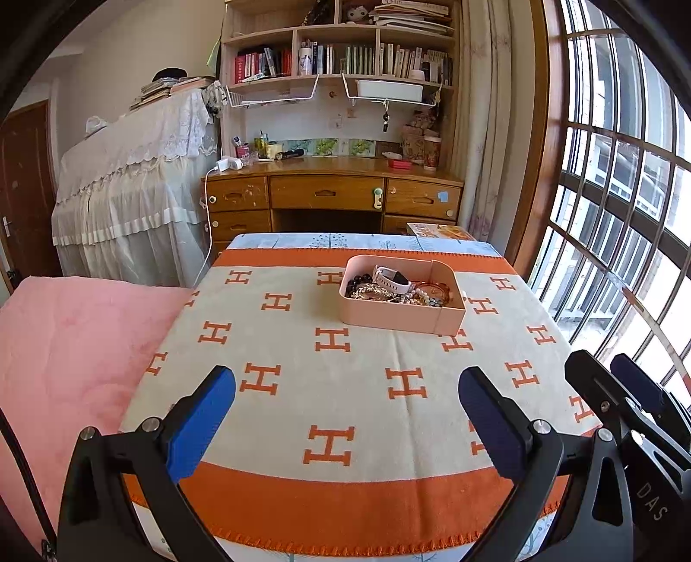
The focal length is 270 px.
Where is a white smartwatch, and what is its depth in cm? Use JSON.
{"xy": [394, 285], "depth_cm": 40.4}
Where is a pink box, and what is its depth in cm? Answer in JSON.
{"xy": [442, 320], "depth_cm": 34.9}
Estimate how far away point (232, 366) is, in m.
0.31
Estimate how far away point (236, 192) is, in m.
1.07
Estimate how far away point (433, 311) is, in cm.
34.4
